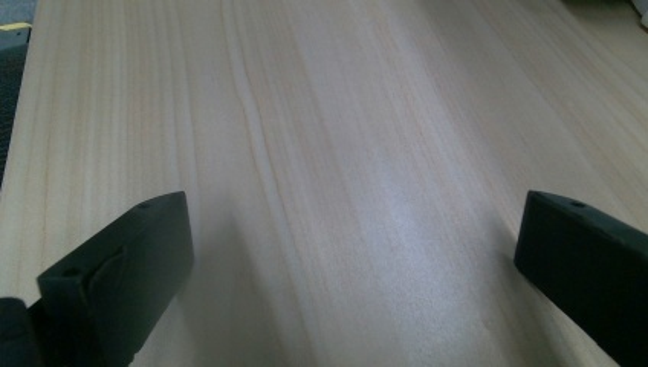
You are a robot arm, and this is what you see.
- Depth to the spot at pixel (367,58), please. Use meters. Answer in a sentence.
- The z-distance from the camera to the spot at pixel (367,58) is 0.133 meters.
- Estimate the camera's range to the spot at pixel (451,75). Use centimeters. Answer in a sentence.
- The spot at pixel (451,75) sits 12.9 centimeters from the camera.
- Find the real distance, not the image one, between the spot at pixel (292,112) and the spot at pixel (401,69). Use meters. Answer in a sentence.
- The 3D distance between the spot at pixel (292,112) and the spot at pixel (401,69) comes to 0.047 meters.
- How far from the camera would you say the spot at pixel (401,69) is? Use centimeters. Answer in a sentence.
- Measured from the camera, the spot at pixel (401,69) is 13.1 centimeters away.
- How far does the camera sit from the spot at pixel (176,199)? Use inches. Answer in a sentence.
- The range from the camera to the spot at pixel (176,199) is 3.1 inches.
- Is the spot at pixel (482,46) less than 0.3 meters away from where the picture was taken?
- yes
